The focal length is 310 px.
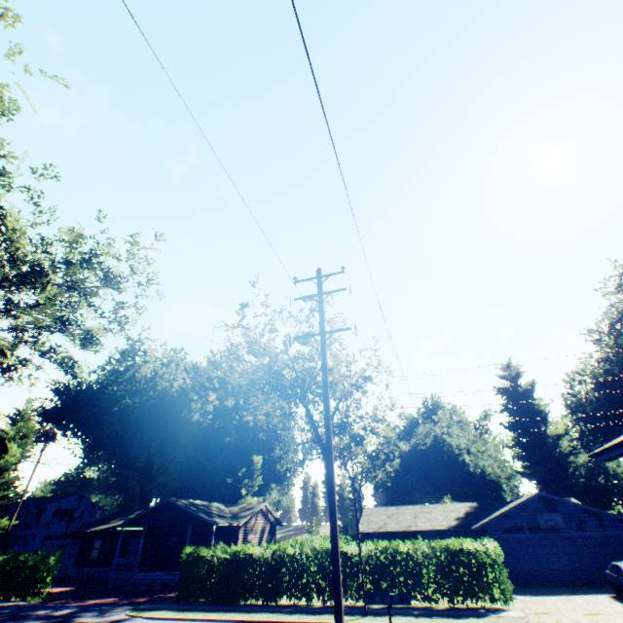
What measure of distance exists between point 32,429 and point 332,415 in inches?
1484

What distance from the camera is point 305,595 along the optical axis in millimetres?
18484

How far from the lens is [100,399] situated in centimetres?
5544

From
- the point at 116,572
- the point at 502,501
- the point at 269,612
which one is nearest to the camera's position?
the point at 269,612

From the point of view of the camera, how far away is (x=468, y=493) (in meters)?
58.4

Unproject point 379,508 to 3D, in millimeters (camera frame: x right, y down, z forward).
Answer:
(7778, 22663, 35812)

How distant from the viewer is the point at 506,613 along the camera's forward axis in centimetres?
1496

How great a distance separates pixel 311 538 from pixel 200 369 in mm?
42491

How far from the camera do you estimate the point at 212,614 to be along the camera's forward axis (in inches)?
656

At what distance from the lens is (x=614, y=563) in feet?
59.9

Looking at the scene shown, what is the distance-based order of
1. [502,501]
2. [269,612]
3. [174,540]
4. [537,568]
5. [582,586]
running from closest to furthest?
1. [269,612]
2. [582,586]
3. [537,568]
4. [502,501]
5. [174,540]

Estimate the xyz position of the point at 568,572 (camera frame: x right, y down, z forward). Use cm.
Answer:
(1857, 1892, 2255)

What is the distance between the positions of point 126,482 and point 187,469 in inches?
682

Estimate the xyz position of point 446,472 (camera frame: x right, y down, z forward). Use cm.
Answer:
(2328, 2781, 5378)

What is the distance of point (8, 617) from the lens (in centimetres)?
1802

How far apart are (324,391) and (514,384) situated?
153 feet

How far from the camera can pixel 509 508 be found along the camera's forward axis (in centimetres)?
2495

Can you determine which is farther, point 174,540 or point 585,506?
point 174,540

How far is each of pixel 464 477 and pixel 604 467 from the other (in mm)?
32553

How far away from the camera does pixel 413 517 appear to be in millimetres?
32094

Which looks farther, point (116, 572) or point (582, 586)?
point (116, 572)

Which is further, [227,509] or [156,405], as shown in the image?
[156,405]

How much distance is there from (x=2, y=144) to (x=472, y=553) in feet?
97.9
